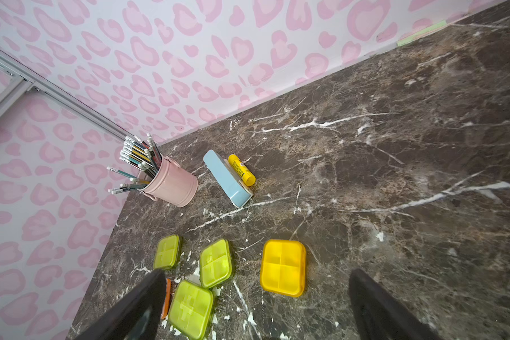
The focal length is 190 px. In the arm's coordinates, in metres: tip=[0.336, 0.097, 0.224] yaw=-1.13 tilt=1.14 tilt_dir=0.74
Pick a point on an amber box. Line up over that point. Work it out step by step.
Amber box: at (282, 267)
Going straight down, the gripper lands at: (346, 297)
Error right in the image ≈ -0.078 m
Error up in the image ≈ 0.036 m
Image right, in the arm's axes = (cos(yaw), sin(yaw)) = (cos(-1.13), sin(-1.13)) = (0.427, -0.904)
Image up, in the arm's axes = (-sin(yaw), cos(yaw)) = (0.904, 0.427)
Move = error right * image right + error up * image up = -0.078 * (0.427, -0.904) + 0.036 * (0.904, 0.427) = (-0.001, 0.086) m
New position = tip + move = (0.336, 0.097) + (-0.001, 0.086) = (0.335, 0.183) m
Distance to move = sqrt((-0.001)^2 + 0.086^2) = 0.086 m
Lined up before moving (within 0.02 m)? 0.086 >= 0.02, so no
